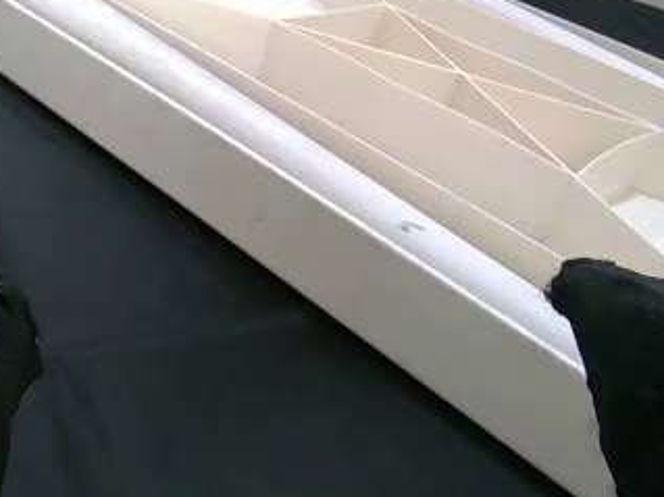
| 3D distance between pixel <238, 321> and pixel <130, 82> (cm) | 11.1 |
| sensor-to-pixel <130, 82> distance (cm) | 30.7 |
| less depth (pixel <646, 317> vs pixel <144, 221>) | pixel <646, 317> |
